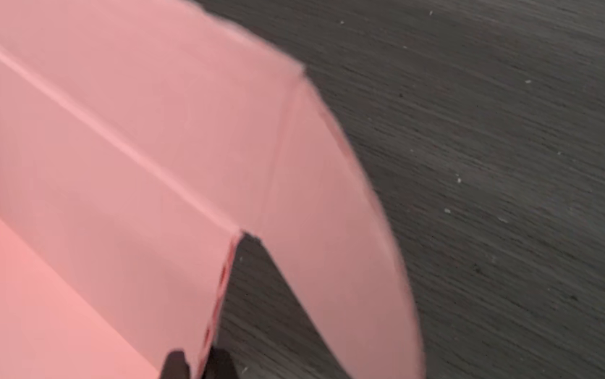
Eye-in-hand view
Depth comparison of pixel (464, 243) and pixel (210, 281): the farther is pixel (464, 243).
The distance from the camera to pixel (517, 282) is 23 cm.
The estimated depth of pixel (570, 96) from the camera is 25 cm.
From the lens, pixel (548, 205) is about 24 cm away.
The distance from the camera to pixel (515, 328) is 22 cm.
